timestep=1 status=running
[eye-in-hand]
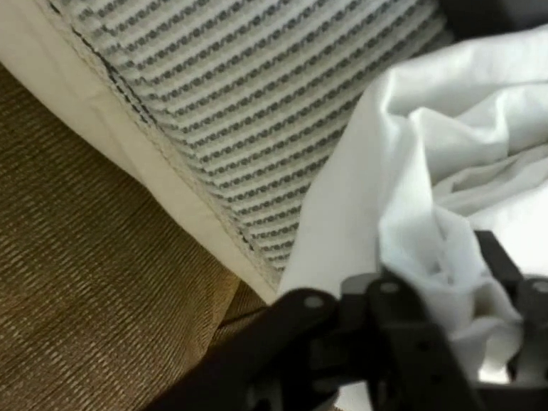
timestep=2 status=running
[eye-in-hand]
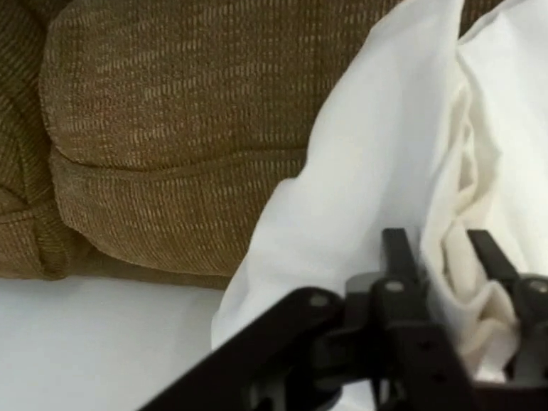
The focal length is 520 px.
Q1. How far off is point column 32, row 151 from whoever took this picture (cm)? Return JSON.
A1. {"estimate_cm": 37.3}

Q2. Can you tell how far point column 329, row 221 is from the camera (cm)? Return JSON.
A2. {"estimate_cm": 17.5}

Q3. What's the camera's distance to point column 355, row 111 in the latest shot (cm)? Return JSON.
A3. {"estimate_cm": 17.1}

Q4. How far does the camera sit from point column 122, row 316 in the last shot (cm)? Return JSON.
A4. {"estimate_cm": 45.6}

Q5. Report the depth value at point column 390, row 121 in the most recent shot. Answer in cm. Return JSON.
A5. {"estimate_cm": 16.5}

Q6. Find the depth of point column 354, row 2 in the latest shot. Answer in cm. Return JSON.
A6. {"estimate_cm": 27.3}

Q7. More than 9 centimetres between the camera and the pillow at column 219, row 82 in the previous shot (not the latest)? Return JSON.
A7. {"estimate": true}

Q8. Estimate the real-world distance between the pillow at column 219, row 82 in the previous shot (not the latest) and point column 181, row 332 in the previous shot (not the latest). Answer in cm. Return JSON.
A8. {"estimate_cm": 24.3}

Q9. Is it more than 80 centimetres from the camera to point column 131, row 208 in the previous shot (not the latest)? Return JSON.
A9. {"estimate": false}

